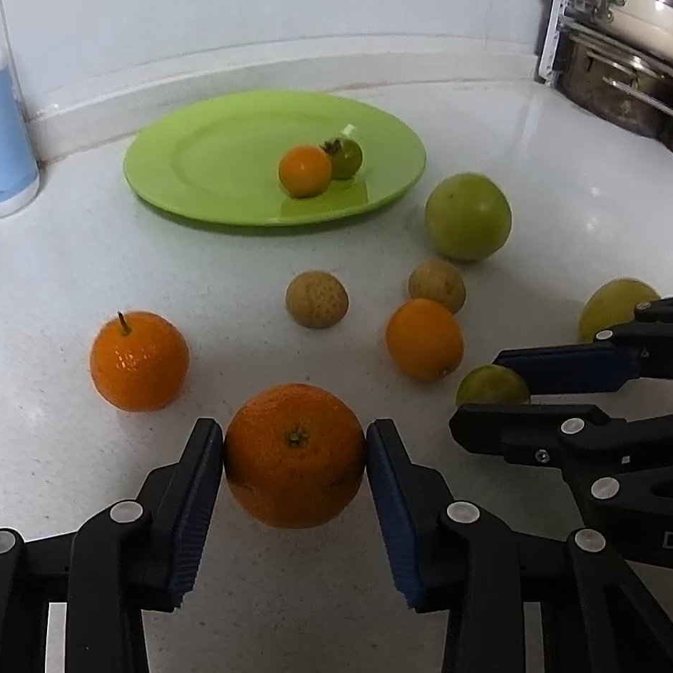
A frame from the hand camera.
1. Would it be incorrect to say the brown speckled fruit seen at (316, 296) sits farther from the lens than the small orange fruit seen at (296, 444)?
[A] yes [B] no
B
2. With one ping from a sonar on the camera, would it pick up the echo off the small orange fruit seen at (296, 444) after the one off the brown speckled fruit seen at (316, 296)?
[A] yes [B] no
B
